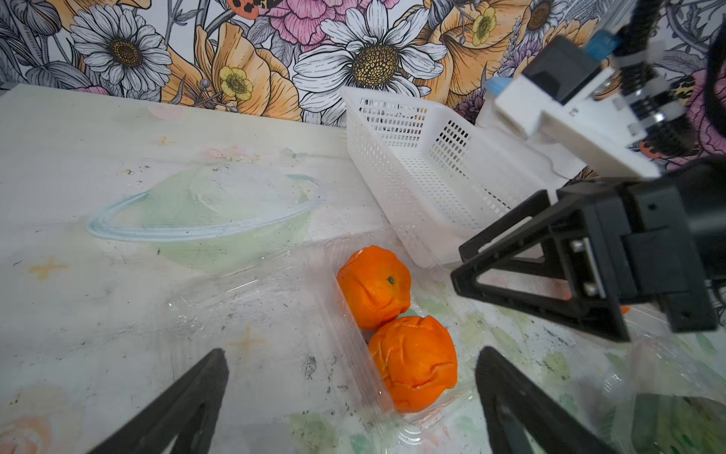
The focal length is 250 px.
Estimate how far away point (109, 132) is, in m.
0.349
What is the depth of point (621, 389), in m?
0.291
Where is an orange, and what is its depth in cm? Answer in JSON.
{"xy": [412, 345], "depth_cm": 19.8}
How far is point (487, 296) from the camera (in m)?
0.165
